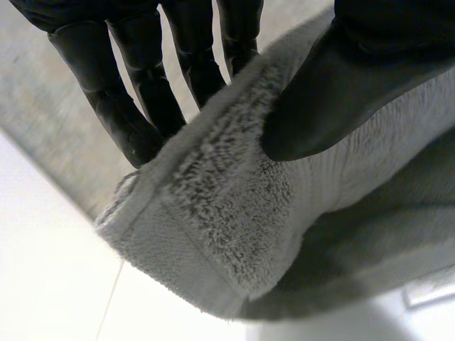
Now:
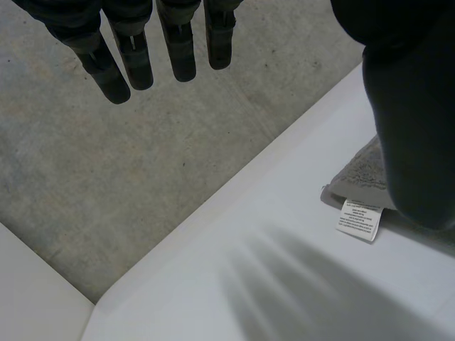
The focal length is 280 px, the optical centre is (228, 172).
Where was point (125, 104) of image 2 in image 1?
hidden
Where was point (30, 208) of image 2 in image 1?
[71, 164]
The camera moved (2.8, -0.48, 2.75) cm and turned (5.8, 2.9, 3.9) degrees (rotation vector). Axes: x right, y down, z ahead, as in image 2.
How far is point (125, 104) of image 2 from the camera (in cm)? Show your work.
Match in image 1: hidden, so can't triangulate
Depth by eye ~ 60.7 cm
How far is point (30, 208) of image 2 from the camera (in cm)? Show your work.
Match in image 1: (71, 164)
Lens distortion: small
Corrected for the turn = (71, 164) rotated by (-5.8, -2.9, -3.9) degrees = (52, 204)
Shift in x = 52 - 30 = 22 px
Pixels from centre = 52 - 228 = -176 px
Depth = (focal length * move right - pixels from centre * move ahead) / shift = (280 * 2.8 - (-176) * 2.75) / 22 = (784 - (-484)) / 22 = 1268 / 22 = 57.6 cm
